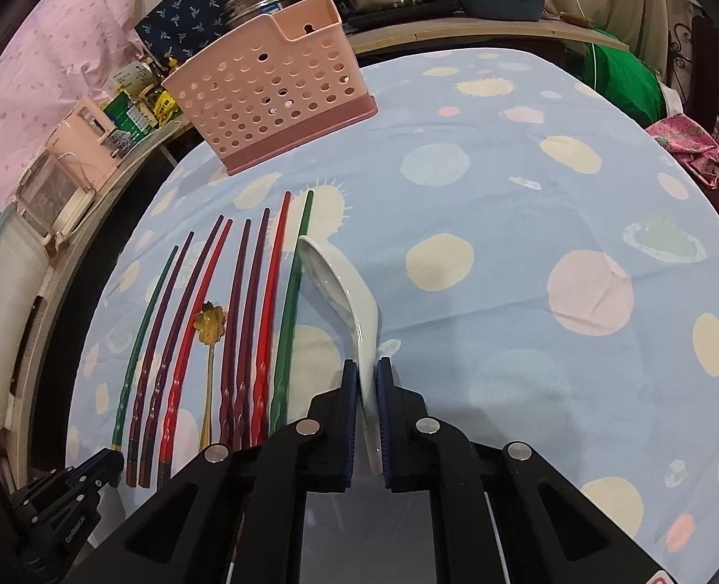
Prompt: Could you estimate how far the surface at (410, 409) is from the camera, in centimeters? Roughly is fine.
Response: 8 centimeters

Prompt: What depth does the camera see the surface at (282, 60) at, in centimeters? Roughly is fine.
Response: 20 centimeters

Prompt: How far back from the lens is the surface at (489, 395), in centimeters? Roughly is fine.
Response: 10 centimeters

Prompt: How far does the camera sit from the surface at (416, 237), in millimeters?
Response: 158 millimeters

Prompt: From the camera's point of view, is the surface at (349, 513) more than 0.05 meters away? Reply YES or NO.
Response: YES

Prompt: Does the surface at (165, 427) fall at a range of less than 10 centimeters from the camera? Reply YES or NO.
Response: NO

